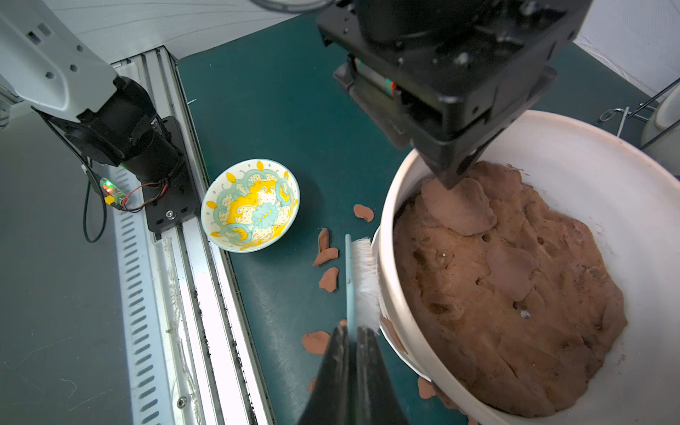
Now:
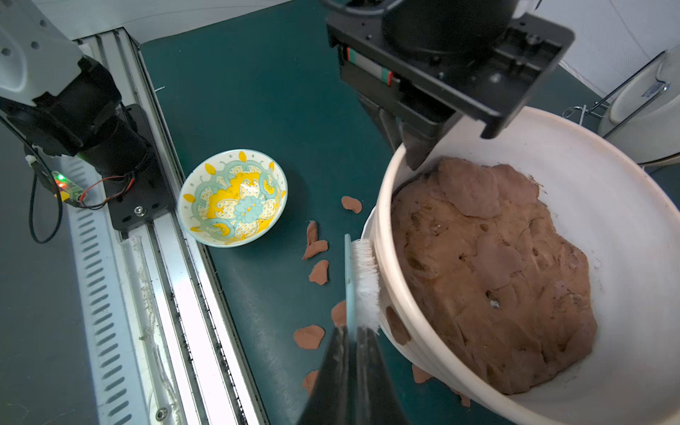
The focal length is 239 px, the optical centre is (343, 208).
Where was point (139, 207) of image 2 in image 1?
[170, 211]
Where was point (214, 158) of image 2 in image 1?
[234, 168]
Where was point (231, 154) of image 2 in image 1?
[250, 164]
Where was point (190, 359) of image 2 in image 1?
[209, 354]
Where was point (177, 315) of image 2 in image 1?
[199, 311]
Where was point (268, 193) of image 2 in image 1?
[284, 201]
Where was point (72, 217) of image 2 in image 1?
[116, 219]
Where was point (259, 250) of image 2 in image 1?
[273, 255]
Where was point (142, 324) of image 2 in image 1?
[169, 318]
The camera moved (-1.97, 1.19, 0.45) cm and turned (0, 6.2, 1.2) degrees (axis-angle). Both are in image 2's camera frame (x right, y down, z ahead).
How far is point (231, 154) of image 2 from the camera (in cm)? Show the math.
In image 1: (250, 164)
Lens distortion: small
With the camera's turn undone = (250, 164) rotated by (0, -6.2, -1.2) degrees = (218, 164)
Shift in x = 218 − 231 = -13 px
Pixels from centre = 218 − 343 = -125 px
Depth = (focal length × move right − pixels from centre × move ahead) ÷ shift = (239 × (-1.97) − (-125) × 0.45) ÷ (-13) = (-470.83 − (-56.25)) ÷ (-13) = -414.58 ÷ (-13) = 31.9 cm
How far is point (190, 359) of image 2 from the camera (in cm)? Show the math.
In image 1: (209, 354)
Lens distortion: small, but non-square pixels can throw off triangulation
Depth by eye ≈ 27.2 cm
